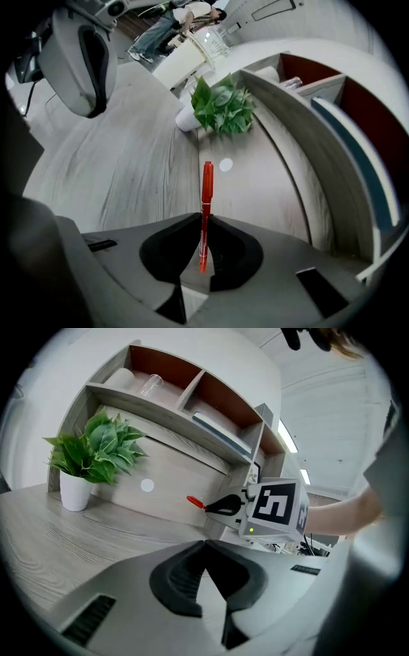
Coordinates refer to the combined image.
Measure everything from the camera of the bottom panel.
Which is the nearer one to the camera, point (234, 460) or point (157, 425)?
point (157, 425)

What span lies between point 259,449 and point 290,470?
165.81 inches

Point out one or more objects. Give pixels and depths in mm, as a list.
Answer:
- red pen [195,502]: 216 mm

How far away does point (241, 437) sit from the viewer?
0.42 meters

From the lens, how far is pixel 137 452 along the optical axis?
23.9 cm

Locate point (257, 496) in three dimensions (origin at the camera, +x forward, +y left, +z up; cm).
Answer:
(12.6, -7.8, -1.0)

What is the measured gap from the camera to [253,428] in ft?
1.20

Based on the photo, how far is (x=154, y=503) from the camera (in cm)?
35.5

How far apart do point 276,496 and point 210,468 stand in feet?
1.09

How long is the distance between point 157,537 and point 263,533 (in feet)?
0.88

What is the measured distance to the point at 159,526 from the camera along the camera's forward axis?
30.5cm

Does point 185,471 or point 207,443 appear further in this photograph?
point 185,471

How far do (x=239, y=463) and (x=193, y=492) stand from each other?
22.8cm

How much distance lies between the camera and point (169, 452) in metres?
0.34

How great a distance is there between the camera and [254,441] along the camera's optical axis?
1.125 ft

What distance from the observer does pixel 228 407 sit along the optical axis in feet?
1.09

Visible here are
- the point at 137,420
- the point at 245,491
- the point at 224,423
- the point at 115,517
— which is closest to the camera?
the point at 245,491

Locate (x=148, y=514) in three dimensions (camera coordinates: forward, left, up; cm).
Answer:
(35.0, 21.7, -9.8)
